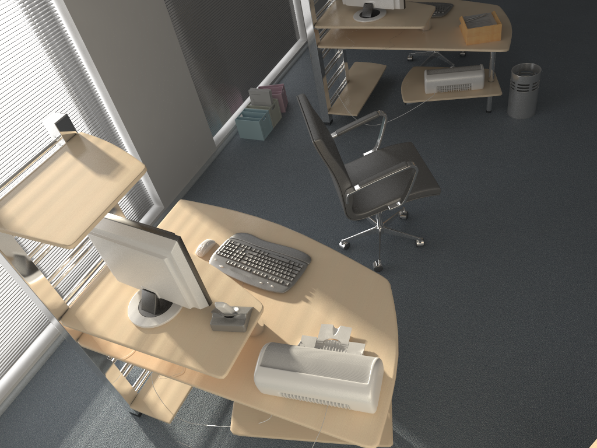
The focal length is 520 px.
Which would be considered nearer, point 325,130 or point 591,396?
point 591,396

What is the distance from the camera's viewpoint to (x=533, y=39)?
4.92 metres

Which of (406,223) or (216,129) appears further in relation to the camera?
(216,129)

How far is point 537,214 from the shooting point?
10.9 ft

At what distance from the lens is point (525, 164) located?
367 cm

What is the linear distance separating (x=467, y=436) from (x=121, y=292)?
1.71 metres

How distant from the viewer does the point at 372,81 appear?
15.2 ft

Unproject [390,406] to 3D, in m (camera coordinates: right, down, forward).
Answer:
(0.41, 0.81, 2.28)

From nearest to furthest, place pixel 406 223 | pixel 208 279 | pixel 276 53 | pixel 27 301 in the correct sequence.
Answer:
pixel 208 279, pixel 27 301, pixel 406 223, pixel 276 53

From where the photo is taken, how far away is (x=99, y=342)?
7.44 ft

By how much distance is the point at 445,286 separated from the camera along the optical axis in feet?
9.98

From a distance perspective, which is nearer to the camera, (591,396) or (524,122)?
(591,396)

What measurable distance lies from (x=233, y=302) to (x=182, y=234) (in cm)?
74

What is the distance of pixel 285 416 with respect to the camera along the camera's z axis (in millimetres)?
1858

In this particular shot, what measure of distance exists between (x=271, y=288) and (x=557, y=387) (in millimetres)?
1467

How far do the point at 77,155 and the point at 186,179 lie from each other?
221 centimetres

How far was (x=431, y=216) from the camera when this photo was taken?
347cm

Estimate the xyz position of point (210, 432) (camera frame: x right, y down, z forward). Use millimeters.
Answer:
(-453, 1069, 2653)

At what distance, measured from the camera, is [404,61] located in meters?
5.07

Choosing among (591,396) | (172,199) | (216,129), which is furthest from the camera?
(216,129)

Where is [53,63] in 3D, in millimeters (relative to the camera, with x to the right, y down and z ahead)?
(-1431, -940, 3026)

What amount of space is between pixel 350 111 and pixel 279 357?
291 cm

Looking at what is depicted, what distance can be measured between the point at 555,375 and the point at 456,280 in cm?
74
